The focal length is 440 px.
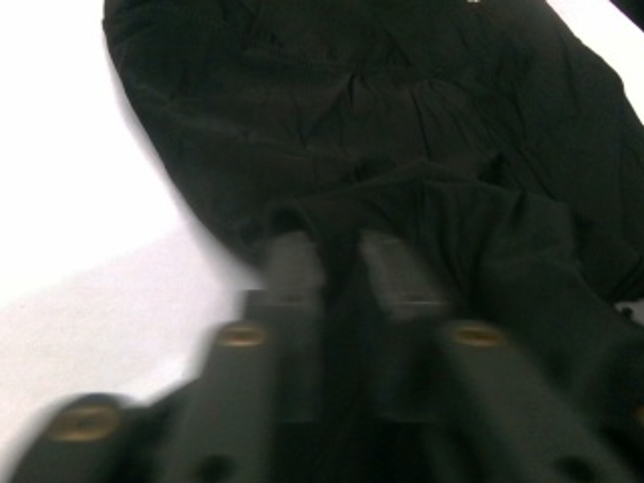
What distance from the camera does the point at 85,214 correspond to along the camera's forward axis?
0.137 m

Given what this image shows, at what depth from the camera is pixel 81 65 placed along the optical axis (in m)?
0.166

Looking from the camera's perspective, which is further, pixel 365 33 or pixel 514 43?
pixel 514 43

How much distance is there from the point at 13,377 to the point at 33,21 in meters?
0.143

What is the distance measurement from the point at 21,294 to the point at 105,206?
1.49 inches

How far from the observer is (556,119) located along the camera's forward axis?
0.259m

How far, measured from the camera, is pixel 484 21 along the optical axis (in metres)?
0.271

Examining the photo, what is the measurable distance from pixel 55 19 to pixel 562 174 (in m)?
0.252

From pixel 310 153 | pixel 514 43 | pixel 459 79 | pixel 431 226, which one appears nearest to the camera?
pixel 431 226

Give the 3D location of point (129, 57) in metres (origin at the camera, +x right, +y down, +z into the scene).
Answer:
(-0.076, -0.073, 0.167)

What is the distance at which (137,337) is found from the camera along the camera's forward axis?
125 mm

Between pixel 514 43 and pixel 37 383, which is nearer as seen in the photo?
pixel 37 383

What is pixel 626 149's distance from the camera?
265 millimetres

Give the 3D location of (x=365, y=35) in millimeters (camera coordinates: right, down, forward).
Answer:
(22, -105, 223)

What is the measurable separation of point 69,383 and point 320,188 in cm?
10.4

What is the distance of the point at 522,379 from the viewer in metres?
0.059

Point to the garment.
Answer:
[389, 99]

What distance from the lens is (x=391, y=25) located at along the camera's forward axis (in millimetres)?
236
